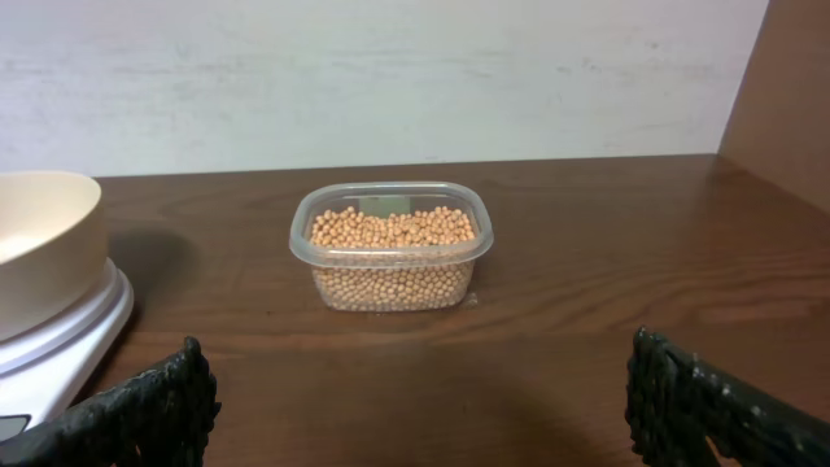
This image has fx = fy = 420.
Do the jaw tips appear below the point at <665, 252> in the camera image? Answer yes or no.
Yes

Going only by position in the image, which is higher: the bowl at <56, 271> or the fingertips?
The bowl at <56, 271>

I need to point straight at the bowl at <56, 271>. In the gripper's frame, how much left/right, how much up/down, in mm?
Left by 229 millimeters / down by 64 millimeters

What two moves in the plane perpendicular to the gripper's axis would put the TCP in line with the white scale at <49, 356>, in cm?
Left by 24 centimeters / down by 12 centimeters

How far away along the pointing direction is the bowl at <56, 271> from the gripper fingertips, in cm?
16 centimeters

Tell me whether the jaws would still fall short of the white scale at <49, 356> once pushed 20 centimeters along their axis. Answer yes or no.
No

